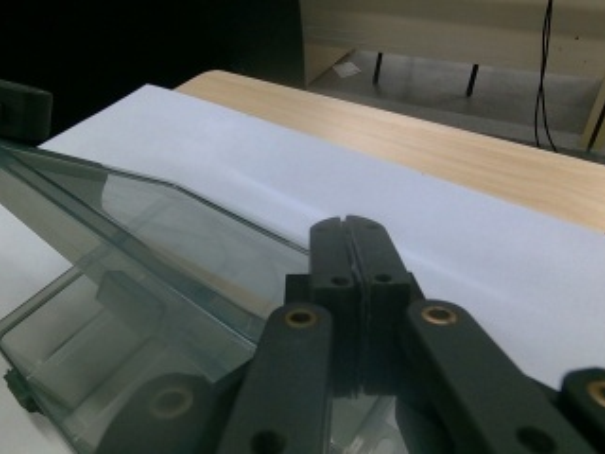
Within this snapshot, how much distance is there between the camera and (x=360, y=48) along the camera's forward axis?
1512 millimetres

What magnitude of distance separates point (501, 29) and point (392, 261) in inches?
54.89

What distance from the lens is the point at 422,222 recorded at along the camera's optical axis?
0.949 feet

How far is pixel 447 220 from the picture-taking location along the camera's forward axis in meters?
0.287

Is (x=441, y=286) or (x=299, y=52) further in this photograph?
(x=299, y=52)

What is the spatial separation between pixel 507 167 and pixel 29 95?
0.343 meters

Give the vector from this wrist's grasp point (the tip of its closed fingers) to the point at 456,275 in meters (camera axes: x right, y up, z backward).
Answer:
(0.086, -0.024, -0.142)

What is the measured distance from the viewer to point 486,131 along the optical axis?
149.4 centimetres

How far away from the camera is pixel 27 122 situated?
0.198 m

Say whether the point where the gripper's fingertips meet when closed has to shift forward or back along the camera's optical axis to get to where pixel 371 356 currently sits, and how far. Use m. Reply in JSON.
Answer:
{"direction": "back", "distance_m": 0.033}

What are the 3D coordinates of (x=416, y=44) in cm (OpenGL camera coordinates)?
(38.8, 61.9, -138.1)

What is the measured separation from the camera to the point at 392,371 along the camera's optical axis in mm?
79

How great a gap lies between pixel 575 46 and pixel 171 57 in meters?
1.097

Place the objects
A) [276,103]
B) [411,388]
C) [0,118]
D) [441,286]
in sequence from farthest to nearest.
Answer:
1. [276,103]
2. [441,286]
3. [0,118]
4. [411,388]

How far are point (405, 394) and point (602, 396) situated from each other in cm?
3.0

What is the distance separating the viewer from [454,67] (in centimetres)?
185.8

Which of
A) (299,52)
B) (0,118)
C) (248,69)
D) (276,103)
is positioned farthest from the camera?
(299,52)

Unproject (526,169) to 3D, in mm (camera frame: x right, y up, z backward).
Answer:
(190, 49, -345)

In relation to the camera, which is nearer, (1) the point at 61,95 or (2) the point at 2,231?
(2) the point at 2,231

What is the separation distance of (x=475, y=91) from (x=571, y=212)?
157.8 centimetres

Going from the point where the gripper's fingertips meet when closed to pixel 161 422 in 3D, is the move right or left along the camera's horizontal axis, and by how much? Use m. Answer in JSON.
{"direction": "left", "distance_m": 0.027}

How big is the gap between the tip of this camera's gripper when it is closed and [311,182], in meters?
0.230

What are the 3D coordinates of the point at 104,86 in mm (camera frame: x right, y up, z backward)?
(-388, 277, -807)

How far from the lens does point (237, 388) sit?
0.061 m

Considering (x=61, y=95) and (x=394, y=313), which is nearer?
(x=394, y=313)

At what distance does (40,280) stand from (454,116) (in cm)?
158.8

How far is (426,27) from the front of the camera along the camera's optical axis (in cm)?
132.5
